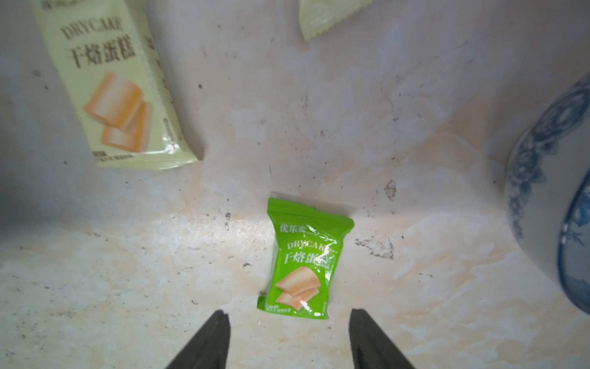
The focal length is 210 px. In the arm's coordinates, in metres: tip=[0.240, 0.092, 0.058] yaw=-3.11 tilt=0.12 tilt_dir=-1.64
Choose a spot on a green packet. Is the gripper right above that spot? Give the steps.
Green packet: at (310, 231)
Where the gripper would land: (298, 261)
Offset right in the picture: about 0.007 m
Offset up in the picture: about 0.019 m
Picture right, in the arm's axes = (cos(yaw), sin(yaw)) = (cos(-3.11), sin(-3.11)) = (-1.000, -0.032)
Picture up, in the arm's axes = (-sin(yaw), cos(yaw)) = (0.032, -1.000)
Move = offset right * picture right + offset up * picture up = 0.007 * (-1.000, -0.032) + 0.019 * (0.032, -1.000) = (-0.006, -0.019) m
Goal = tip + move = (0.240, 0.092) + (-0.006, -0.019) = (0.234, 0.073) m
Length of the move = sqrt((-0.006)^2 + (-0.019)^2) = 0.01992 m
Lined up (within 0.02 m)? 0.01992 < 0.02, so yes
